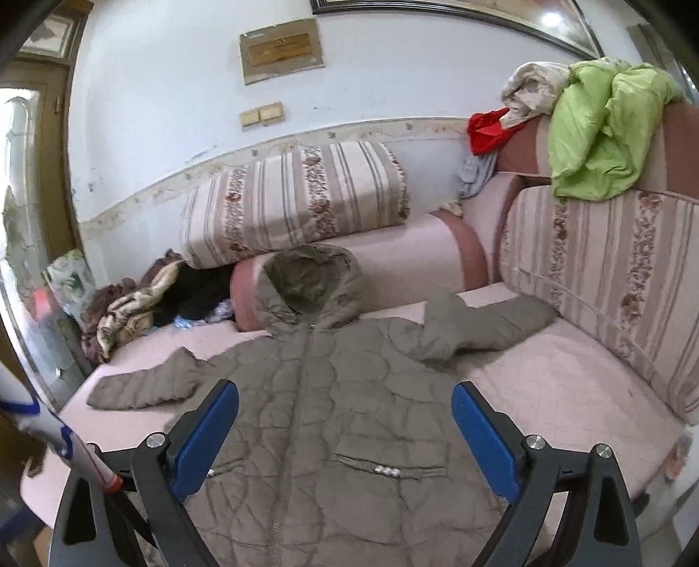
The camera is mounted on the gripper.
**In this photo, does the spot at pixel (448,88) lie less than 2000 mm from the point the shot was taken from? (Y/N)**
Y

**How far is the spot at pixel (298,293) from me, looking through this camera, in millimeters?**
The camera is 742 mm from the spot at pixel (298,293).

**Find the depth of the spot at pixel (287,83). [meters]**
The spot at pixel (287,83) sits about 0.866 m away.

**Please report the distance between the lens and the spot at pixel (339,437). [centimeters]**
Estimated at 32.6 cm.

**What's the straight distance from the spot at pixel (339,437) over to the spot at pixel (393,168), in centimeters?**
Around 76.4 cm.

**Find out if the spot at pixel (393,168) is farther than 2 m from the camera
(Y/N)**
N

